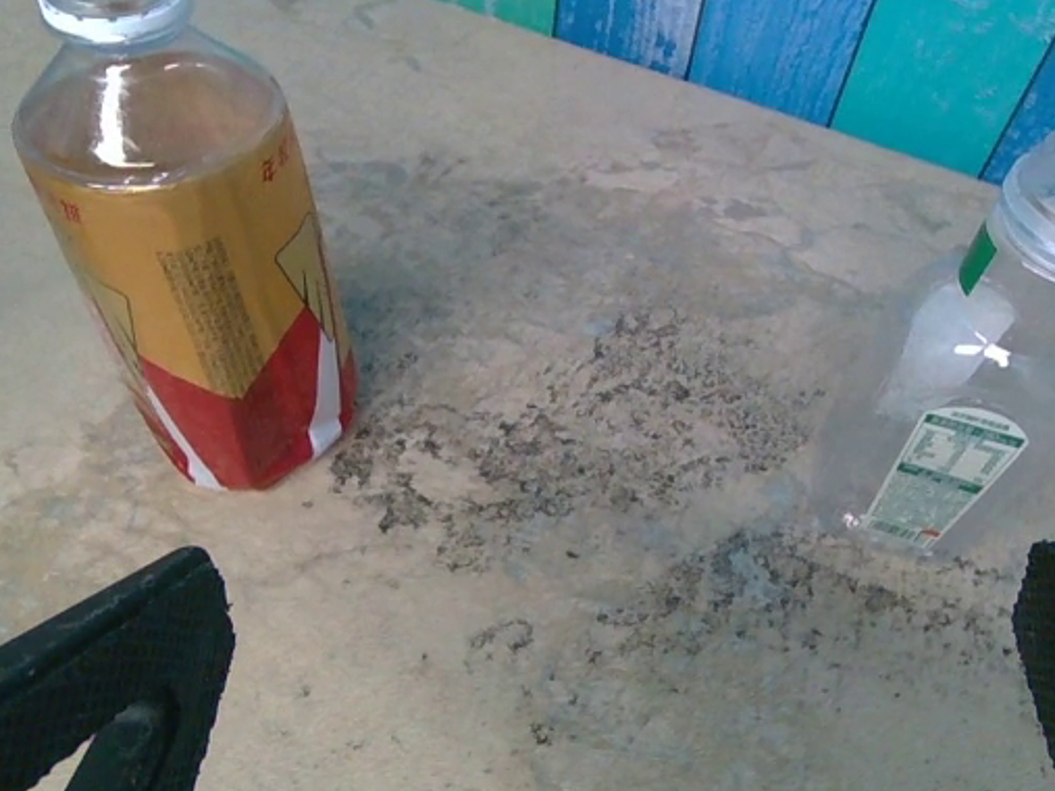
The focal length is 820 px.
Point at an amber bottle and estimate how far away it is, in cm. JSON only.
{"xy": [184, 232], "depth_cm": 20.6}
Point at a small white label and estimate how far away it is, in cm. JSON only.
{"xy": [941, 471], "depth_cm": 25.9}
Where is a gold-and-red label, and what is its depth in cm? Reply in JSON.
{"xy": [236, 336], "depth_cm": 23.7}
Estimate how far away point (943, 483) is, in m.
0.263
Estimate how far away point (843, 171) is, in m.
0.462
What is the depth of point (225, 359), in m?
0.239
